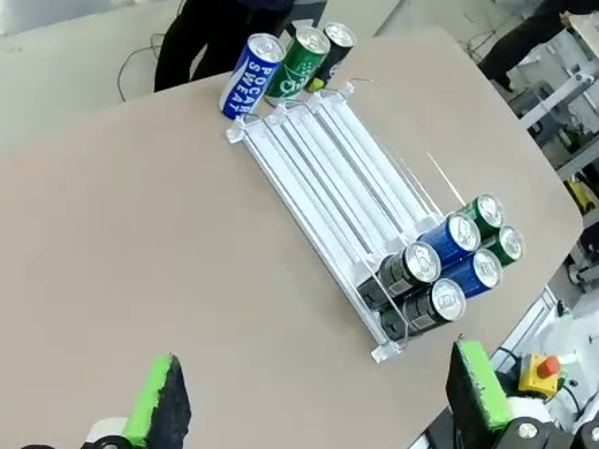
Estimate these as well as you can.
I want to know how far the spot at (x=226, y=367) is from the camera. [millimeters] 539 millimeters
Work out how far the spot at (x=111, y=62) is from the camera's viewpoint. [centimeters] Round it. 168 centimeters
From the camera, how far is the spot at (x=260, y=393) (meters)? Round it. 0.54 meters
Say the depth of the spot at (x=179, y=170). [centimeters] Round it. 62 centimeters
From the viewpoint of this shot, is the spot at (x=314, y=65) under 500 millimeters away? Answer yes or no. No
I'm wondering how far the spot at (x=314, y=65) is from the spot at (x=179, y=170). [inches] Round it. 10 inches
